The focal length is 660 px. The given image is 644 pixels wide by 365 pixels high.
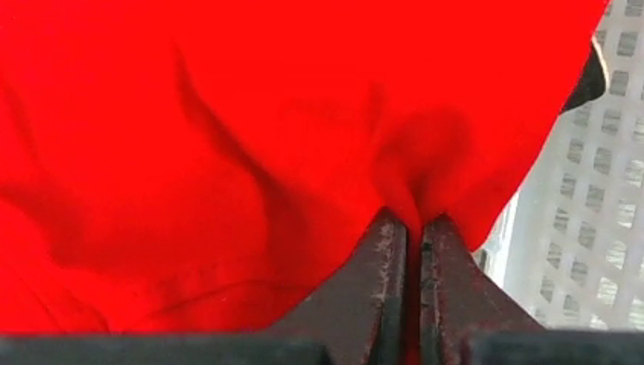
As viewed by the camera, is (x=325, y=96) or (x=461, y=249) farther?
(x=325, y=96)

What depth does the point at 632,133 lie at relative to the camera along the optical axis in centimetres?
15.2

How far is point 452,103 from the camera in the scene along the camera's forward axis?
14.0cm

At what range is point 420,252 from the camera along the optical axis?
11.5cm

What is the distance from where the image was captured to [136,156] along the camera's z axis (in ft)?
0.528

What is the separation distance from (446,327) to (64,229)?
0.114 m

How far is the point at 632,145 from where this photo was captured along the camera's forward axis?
0.152m

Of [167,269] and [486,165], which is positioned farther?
[167,269]

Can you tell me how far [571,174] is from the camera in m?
0.179

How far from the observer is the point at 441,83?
0.464 feet

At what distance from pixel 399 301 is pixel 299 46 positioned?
7.7cm

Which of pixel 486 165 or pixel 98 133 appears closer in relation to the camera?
pixel 486 165

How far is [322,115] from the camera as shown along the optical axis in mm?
150

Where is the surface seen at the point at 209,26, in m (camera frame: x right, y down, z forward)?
(-0.026, -0.037, 0.158)

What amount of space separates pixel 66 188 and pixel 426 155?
0.086 meters

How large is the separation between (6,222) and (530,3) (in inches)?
5.25

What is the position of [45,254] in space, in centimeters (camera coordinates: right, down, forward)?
(-6.5, 1.7, 16.9)

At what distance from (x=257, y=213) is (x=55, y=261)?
51mm

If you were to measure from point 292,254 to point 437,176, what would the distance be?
39 millimetres

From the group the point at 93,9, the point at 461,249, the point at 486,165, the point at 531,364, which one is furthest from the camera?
the point at 93,9

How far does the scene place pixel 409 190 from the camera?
0.460 ft

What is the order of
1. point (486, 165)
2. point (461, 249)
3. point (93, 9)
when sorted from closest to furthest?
1. point (461, 249)
2. point (486, 165)
3. point (93, 9)

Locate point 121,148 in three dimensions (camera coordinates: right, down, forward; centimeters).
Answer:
(-4.6, -0.8, 16.1)
